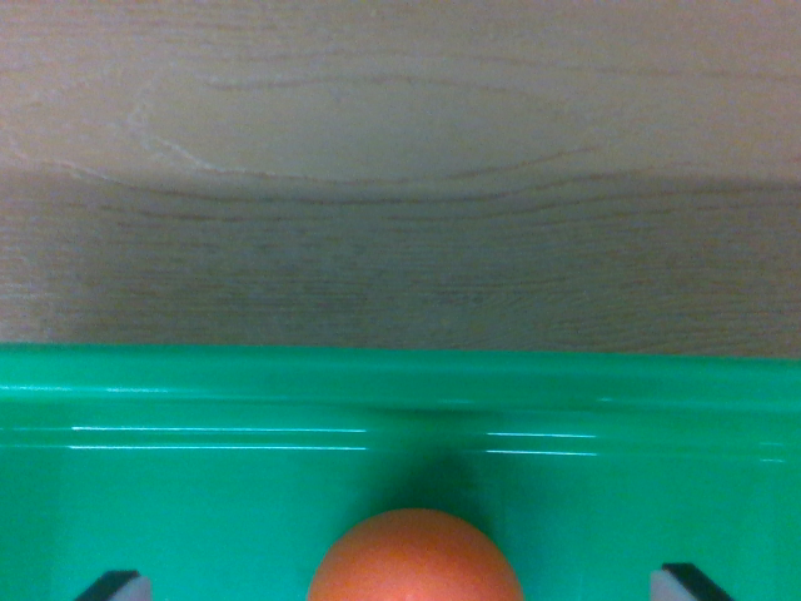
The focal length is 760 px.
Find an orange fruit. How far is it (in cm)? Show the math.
Location: (416, 561)
Endpoints: (327, 554), (502, 554)
Size in the image = 502 − 327 = 175 px
Physical size ≈ 5.6 cm
Depth = focal length × physical size / size in the image = 760 × 5.6 / 175 = 24.3 cm
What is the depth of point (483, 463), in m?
0.294
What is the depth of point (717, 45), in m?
0.310
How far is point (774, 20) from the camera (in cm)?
31.1
